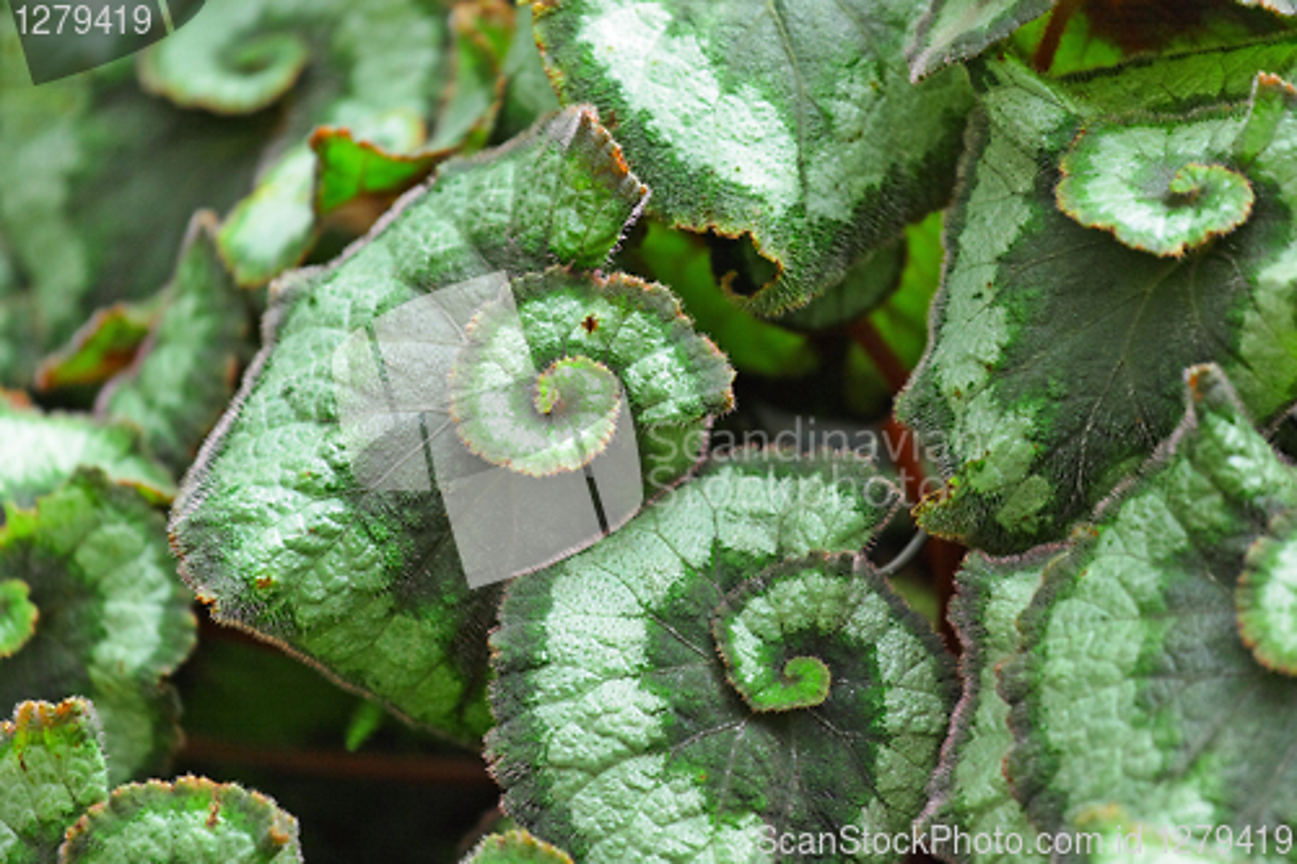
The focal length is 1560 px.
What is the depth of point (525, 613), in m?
0.324
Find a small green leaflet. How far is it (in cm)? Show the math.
Location: (390, 515)
Edge pixels: (276, 639), (608, 136)
Size in the image = √((608 − 276)² + (639 − 136)²) = 603 px
Actual size ≈ 13.0 cm
Depth = focal length × actual size / size in the image = 1560 × 13.0 / 603 = 33.6 cm
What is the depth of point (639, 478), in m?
0.341
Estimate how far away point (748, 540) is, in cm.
33.4
